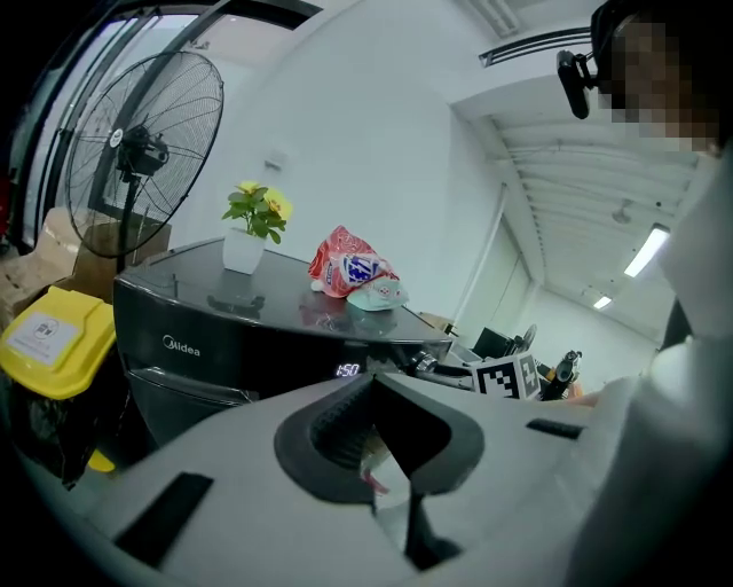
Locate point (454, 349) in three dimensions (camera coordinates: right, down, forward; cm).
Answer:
(90.3, 63.9, 168.1)

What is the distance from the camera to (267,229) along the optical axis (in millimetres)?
245

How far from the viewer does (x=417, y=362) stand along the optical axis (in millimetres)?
310

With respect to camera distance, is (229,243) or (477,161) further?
(477,161)

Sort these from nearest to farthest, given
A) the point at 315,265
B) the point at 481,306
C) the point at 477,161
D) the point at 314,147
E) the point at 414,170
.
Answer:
the point at 315,265
the point at 314,147
the point at 414,170
the point at 477,161
the point at 481,306

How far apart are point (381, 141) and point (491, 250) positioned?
6.765 feet

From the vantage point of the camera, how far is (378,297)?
1.164 feet

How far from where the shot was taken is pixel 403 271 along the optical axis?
1.23 meters

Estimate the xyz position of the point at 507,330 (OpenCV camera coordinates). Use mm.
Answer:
(3531, 1059, 3652)

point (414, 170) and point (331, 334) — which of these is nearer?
point (331, 334)

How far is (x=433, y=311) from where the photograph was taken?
1575 mm

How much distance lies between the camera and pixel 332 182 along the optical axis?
0.81 metres

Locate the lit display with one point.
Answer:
(349, 370)

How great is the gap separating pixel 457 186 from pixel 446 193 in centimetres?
16.7

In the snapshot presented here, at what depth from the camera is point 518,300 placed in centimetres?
341.8

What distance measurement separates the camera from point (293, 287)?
1.025ft

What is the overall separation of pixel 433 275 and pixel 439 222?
433mm

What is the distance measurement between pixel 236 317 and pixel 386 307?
0.28 m
